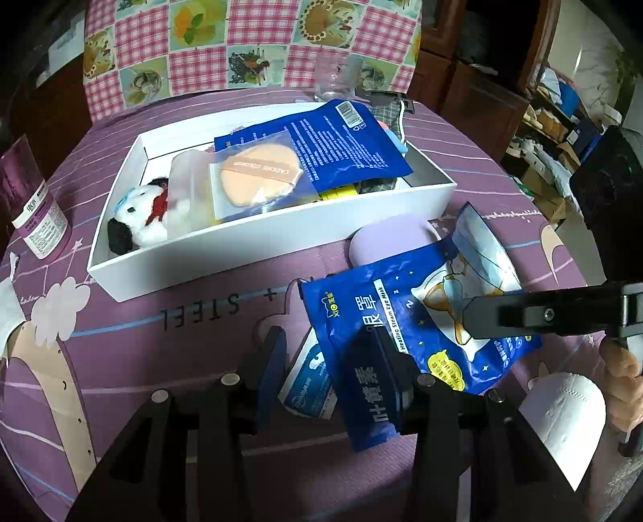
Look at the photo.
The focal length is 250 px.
From where this photo was taken, how far away is the plush toy located at 136,217? Roughly is fine. That's 123mm.
camera to the spot at 396,66 distance pls
Roughly is fine. Roughly 395mm from the viewpoint.
Tell me the distance from the camera to the white box located at 280,237. Roughly is fine. It's about 143mm away.
What's nearer the camera in this picture, the white-blue packet located at 309,382 or the bagged orange puff located at 257,176? The white-blue packet, by the look of it.
Can you tell how far the lilac oval case located at 389,241 is from the camera? Roughly is fine. Maybe 154mm.
How far away from the viewer does the blue steam eye mask packet located at 418,333 sit? Roughly is fine. Depth: 128mm.
quick q: the spot at 405,370 under 40mm from the cam? No.
